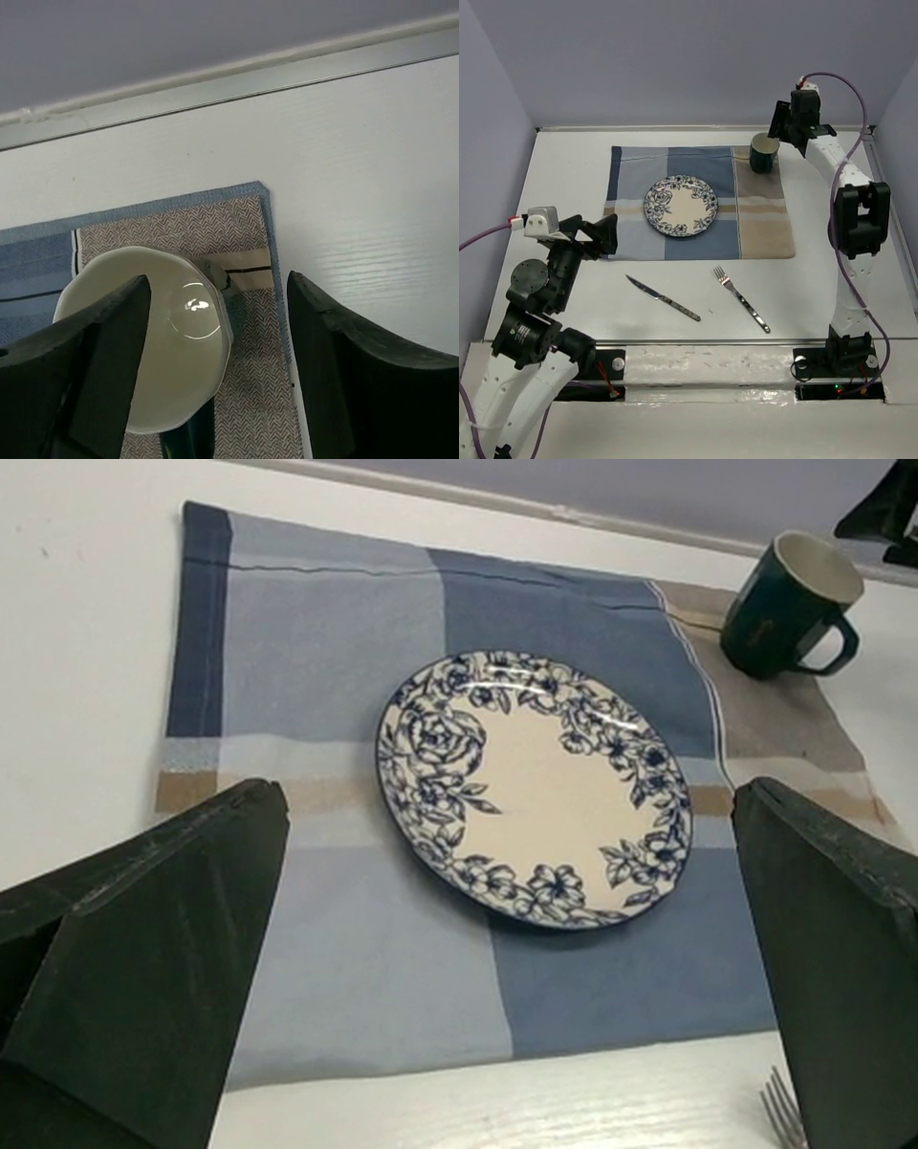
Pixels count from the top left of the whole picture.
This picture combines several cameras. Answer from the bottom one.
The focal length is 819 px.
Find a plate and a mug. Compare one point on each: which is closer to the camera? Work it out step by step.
Plate: pixel (537, 790), depth ≈ 53.6 cm
Mug: pixel (785, 608), depth ≈ 65.3 cm
Depths: 53.6 < 65.3
Answer: plate
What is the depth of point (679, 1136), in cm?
42.5
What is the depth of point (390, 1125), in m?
0.380
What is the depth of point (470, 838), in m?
0.493
